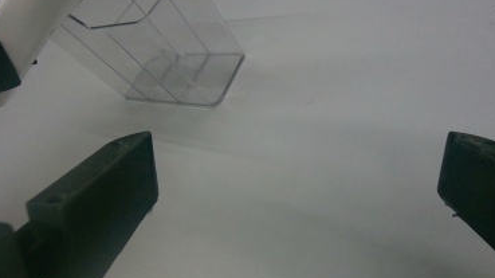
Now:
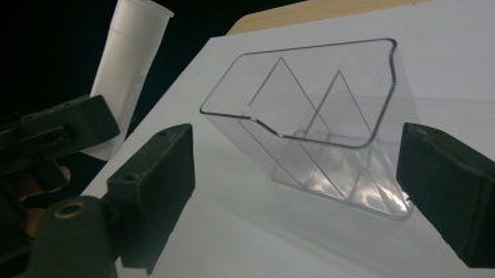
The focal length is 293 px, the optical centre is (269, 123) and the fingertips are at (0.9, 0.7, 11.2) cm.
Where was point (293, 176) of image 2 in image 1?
[141, 92]
